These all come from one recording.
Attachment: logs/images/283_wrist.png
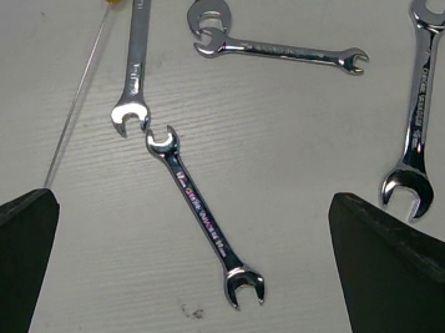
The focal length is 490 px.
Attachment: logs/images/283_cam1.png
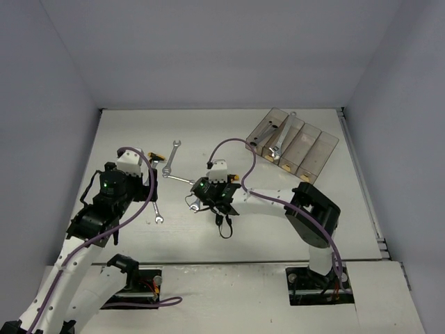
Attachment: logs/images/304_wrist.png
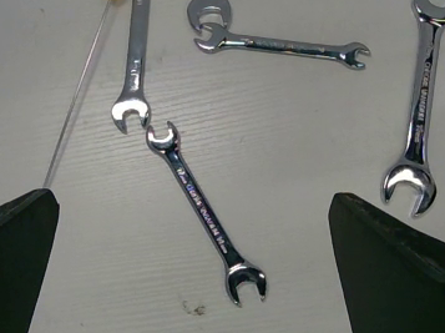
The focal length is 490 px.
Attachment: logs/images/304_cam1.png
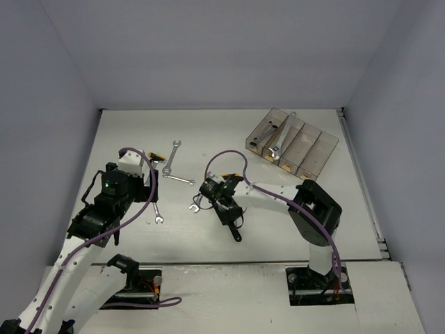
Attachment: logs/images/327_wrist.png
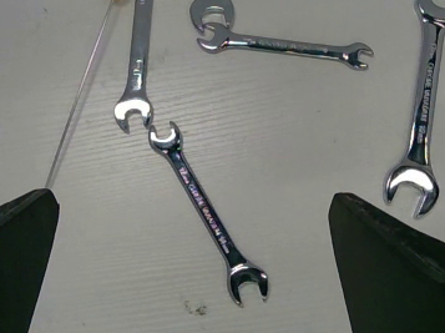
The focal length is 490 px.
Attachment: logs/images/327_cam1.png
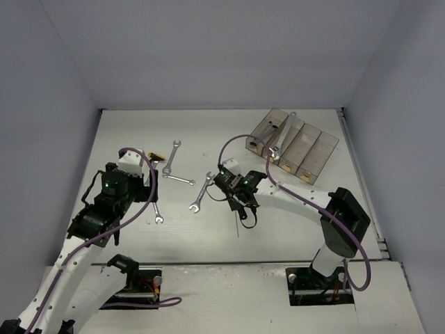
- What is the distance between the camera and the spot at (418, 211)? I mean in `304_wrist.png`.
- 35.3cm.
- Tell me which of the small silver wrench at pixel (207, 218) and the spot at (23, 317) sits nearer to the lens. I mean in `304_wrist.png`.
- The spot at (23, 317).
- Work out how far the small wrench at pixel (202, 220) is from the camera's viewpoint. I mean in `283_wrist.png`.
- 35.5cm.
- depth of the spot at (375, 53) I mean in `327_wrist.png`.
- 37.4cm.
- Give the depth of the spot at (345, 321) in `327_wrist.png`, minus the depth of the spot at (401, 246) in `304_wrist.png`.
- 24.1cm.
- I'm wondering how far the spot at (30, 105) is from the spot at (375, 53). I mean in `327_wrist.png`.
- 27.1cm.
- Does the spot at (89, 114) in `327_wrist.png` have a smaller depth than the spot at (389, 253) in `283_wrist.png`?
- No.
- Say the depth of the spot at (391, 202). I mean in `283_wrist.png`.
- 35.8cm.
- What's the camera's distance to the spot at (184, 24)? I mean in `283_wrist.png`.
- 38.6cm.
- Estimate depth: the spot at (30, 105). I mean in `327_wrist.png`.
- 37.5cm.
